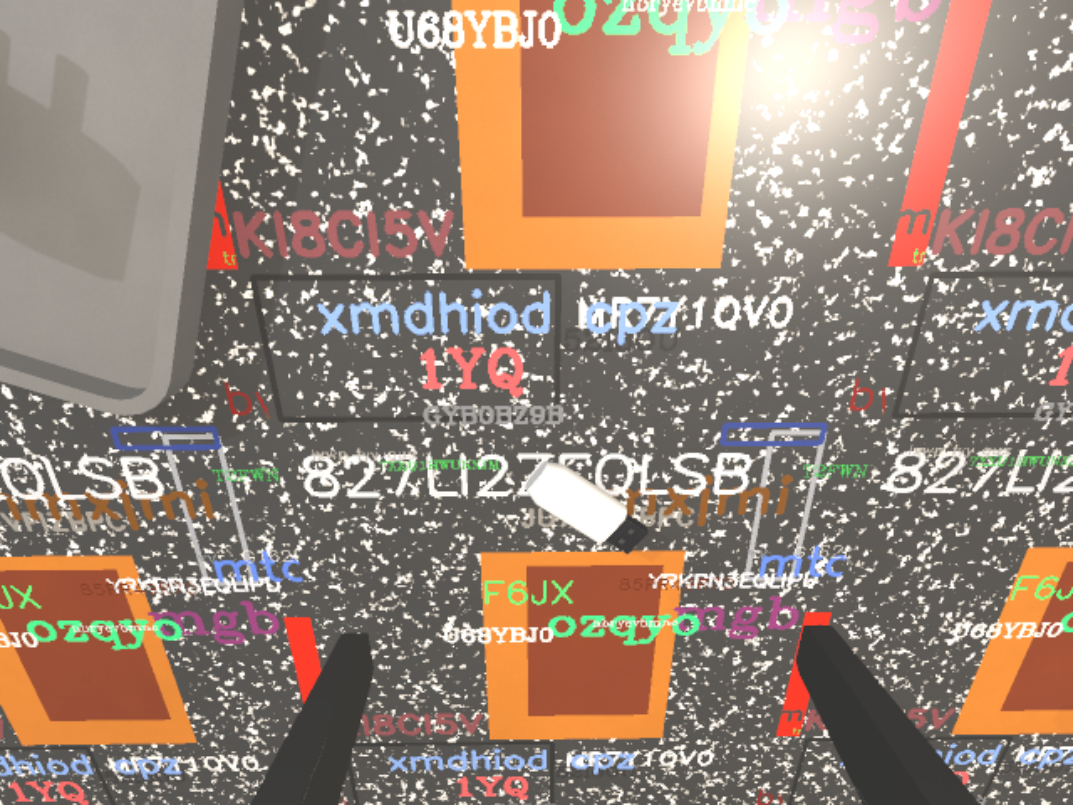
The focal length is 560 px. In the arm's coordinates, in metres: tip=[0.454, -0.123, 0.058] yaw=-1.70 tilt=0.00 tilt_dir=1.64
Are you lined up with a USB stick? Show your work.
USB stick: at (584, 507)
Spot straight below the gripper: (561, 431)
Offset right in the image ≈ 0.007 m
Offset up in the image ≈ -0.025 m
Image right, in the arm's axes = (cos(yaw), sin(yaw)) = (cos(-1.70), sin(-1.70)) = (-0.129, -0.992)
Image up, in the arm's axes = (-sin(yaw), cos(yaw)) = (0.992, -0.129)
Move = offset right * image right + offset up * image up = 0.007 * (-0.129, -0.992) + (-0.025) * (0.992, -0.129) = (-0.026, -0.004) m
Target = tip + move = (0.454, -0.123) + (-0.026, -0.004) = (0.428, -0.127) m
Length of the move = sqrt((-0.026)^2 + (-0.004)^2) = 0.026 m
Lined up (within 0.02 m)? 0.026 >= 0.02, so no
